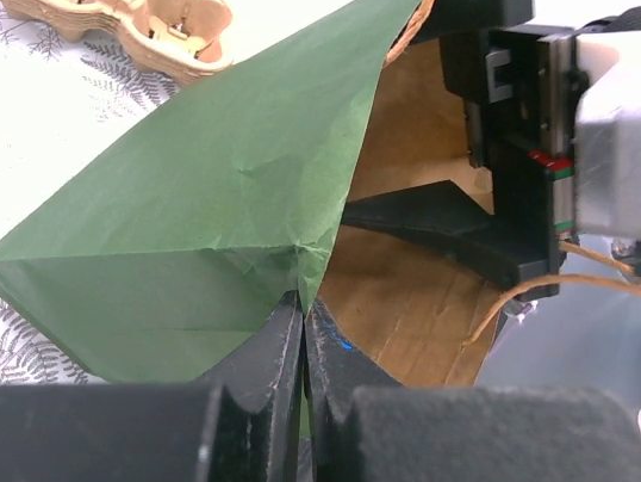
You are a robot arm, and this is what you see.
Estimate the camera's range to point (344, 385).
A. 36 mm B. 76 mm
B. 76 mm
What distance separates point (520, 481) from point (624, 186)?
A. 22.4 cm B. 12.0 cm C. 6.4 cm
B. 12.0 cm
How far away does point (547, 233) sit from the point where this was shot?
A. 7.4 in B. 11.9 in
A. 7.4 in
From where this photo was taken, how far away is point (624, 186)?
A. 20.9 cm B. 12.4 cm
B. 12.4 cm
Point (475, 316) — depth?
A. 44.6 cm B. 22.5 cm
B. 22.5 cm
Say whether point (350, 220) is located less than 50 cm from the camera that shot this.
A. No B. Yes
B. Yes
